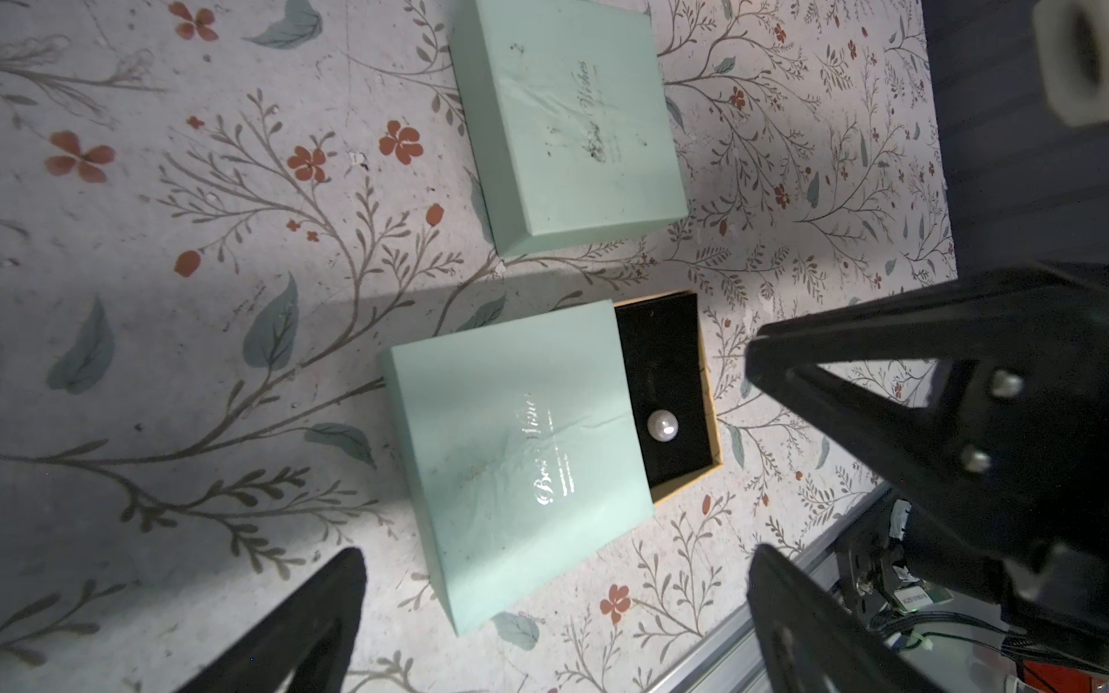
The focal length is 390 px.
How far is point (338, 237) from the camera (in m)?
0.15
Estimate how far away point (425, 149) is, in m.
0.17
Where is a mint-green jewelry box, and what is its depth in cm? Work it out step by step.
Position in the image: (510, 402)
Endpoints: (494, 324), (550, 578)
Span in the image = √((550 − 494)² + (578 − 324)²) = 260 px
Real span ≈ 9.2 cm
Depth = focal length × real span / span in the image = 390 × 9.2 / 260 = 13.8 cm
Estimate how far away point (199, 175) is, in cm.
12.8
